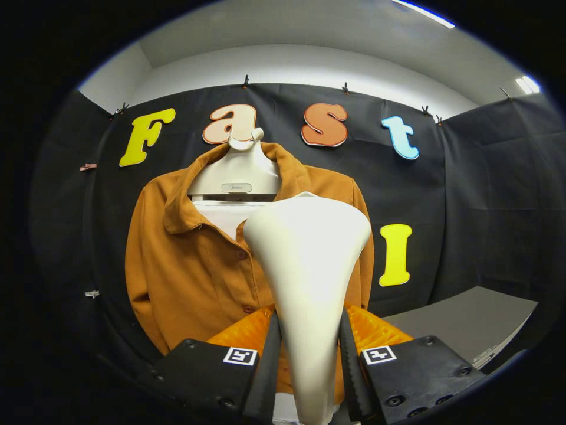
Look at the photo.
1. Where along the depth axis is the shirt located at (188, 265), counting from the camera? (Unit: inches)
The shirt located at (188, 265) has a depth from the camera of 10.0 inches.
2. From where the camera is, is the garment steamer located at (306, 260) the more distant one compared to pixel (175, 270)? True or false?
false
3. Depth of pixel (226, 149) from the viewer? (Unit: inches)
Seen from the camera, pixel (226, 149) lies at a depth of 11.6 inches.
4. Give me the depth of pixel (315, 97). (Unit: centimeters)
Along the camera's viewing axis, pixel (315, 97) is 73.6 centimeters out.
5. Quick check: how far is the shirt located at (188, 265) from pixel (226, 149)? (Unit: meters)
Straight-line distance, the shirt located at (188, 265) to pixel (226, 149): 0.214 meters.
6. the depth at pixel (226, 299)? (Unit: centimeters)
In camera coordinates, pixel (226, 299) has a depth of 23.7 centimeters.
